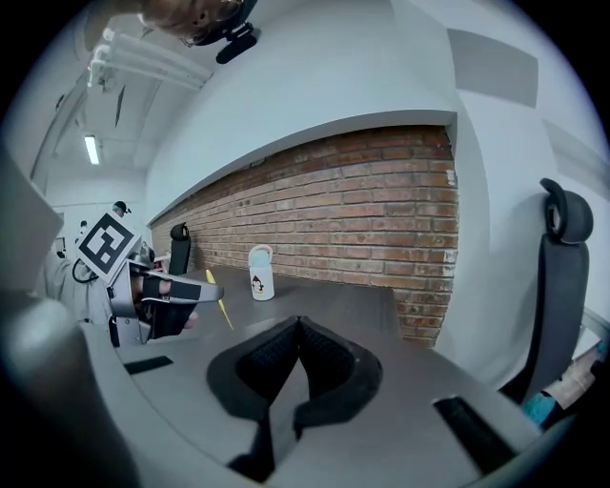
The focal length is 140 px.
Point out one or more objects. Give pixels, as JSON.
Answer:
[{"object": "thin yellow spoon", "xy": [221, 303]}]

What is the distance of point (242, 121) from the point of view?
626 millimetres

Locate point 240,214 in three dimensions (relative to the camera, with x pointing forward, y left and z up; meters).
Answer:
(0.894, 0.416, 0.203)

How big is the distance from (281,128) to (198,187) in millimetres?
905

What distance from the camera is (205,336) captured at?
1.007 feet

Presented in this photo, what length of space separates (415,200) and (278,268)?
28.46 inches

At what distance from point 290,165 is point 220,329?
754 mm

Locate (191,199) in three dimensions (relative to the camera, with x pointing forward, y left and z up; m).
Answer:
(1.254, 1.185, 0.486)

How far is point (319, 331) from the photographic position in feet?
0.280

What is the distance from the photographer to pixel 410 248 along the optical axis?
489 millimetres

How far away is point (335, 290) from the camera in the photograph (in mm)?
565

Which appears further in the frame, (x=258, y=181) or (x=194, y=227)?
(x=194, y=227)

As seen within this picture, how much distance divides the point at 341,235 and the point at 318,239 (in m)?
0.109

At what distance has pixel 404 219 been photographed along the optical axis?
488 millimetres

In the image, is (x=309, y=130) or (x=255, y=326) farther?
(x=309, y=130)

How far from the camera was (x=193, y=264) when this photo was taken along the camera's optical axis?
54.55 inches

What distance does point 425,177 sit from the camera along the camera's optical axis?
426mm

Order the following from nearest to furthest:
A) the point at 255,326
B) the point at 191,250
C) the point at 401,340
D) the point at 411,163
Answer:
1. the point at 401,340
2. the point at 255,326
3. the point at 411,163
4. the point at 191,250
